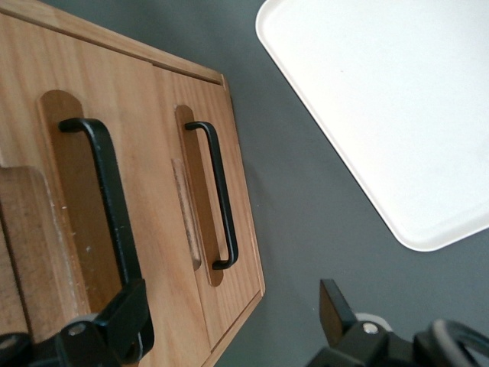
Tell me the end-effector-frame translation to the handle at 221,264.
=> Left: 2.1cm, down: 6.2cm and forward: 17.6cm.
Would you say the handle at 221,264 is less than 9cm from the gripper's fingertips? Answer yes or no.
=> No.
